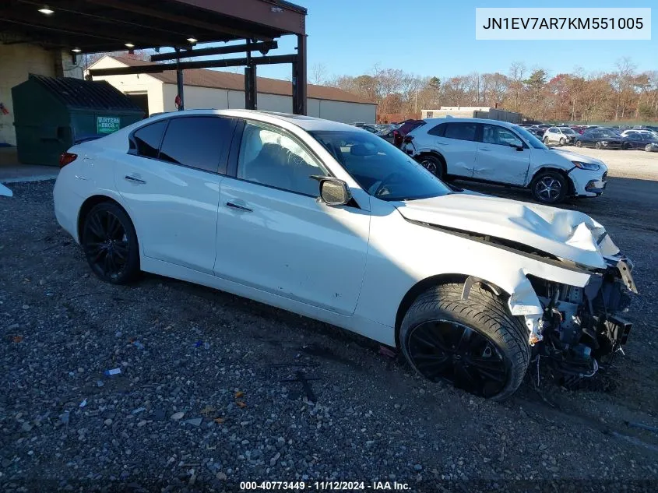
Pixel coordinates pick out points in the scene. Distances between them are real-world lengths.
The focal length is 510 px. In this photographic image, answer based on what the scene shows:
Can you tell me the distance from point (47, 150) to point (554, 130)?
42240mm

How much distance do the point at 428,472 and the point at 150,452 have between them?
1.40m

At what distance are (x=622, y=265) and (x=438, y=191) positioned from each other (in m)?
1.39

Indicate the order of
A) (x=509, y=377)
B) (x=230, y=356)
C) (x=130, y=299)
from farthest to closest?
1. (x=130, y=299)
2. (x=230, y=356)
3. (x=509, y=377)

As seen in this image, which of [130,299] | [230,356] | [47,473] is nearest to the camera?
[47,473]

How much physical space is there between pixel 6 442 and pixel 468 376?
99.5 inches

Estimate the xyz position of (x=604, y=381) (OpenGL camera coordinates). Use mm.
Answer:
(1848, -903, -3400)

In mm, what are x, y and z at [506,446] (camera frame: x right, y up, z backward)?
(960, -1082, -2742)

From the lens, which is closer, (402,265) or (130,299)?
(402,265)

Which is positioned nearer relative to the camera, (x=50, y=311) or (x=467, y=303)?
(x=467, y=303)

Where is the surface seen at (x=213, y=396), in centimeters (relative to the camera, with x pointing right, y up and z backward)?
(-69, -90, -306)

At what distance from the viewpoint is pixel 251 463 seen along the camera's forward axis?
99.0 inches

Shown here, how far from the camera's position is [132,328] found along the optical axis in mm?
3855

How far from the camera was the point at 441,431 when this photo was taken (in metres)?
2.84

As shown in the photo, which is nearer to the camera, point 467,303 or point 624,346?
point 467,303

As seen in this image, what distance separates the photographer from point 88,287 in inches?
180

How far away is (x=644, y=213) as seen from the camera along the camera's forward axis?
1013 centimetres

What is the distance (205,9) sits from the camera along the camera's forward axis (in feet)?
31.1

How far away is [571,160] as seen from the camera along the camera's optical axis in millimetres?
10750

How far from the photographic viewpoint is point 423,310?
10.0 ft

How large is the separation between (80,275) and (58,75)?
14586mm

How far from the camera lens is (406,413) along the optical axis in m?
2.98

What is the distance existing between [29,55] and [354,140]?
631 inches
